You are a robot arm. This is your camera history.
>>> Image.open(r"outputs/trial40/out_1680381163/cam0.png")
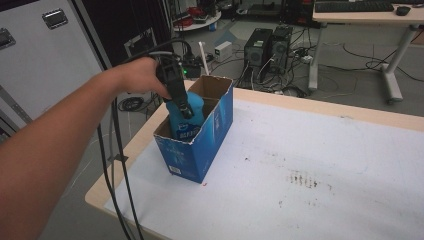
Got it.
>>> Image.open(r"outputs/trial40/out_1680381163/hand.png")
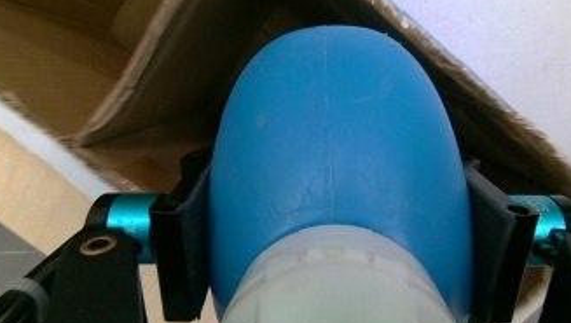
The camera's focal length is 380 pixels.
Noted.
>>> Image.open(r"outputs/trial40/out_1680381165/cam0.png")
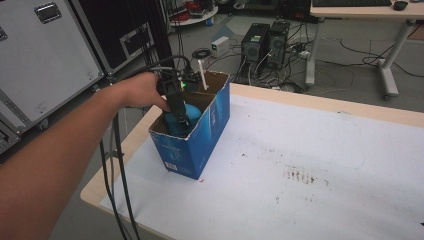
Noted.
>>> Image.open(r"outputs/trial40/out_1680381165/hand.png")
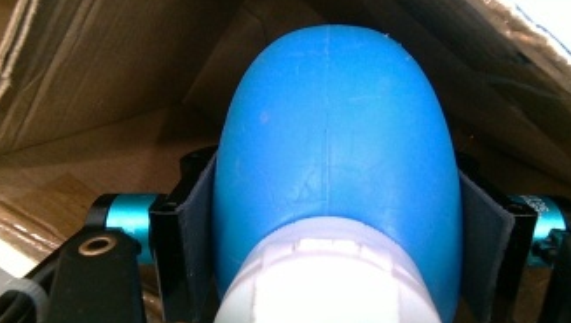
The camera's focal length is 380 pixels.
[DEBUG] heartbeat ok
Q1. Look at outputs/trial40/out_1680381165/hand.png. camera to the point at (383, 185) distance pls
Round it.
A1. Roughly 8 centimetres from the viewpoint.

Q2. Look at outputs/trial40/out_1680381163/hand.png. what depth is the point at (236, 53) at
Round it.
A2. Close to 26 centimetres.

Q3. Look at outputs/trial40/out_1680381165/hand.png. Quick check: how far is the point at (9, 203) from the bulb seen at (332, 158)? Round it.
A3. It comes to 8 centimetres.

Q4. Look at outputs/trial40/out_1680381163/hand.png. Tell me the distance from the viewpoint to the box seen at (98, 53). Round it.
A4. 22 centimetres, roughly.

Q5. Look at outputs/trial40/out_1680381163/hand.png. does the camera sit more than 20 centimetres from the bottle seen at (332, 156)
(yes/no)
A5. No.

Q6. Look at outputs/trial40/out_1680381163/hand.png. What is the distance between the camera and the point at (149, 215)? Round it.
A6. 8 centimetres or so.

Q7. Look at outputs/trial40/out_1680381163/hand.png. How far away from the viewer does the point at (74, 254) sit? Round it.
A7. The depth is 7 centimetres.

